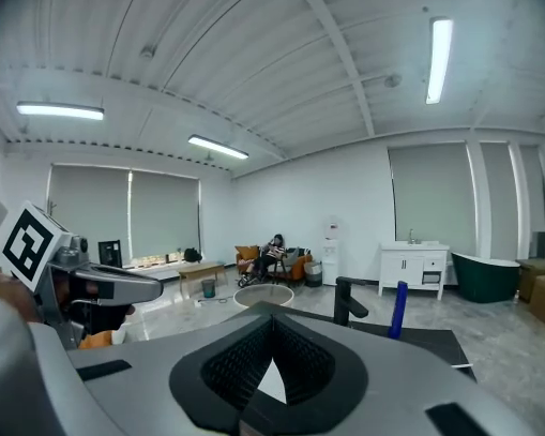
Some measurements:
How much distance separates the camera from the spot at pixel (214, 296) (meters)? Just the number.
2.37
How far does the camera sit from the spot at pixel (277, 113) (meters)? Just the number.
2.24
Which has the larger depth value, the spot at pixel (245, 159) or the spot at pixel (348, 195)?
spot at pixel (245, 159)
What's the z-distance of the spot at pixel (315, 119) from the camera (meters)? Just the number.
2.37
Depth reading at the spot at pixel (237, 201) (meters)? Just the number.
4.60
Distance of the spot at pixel (286, 118) from the lens (meters)? Just the number.
2.37
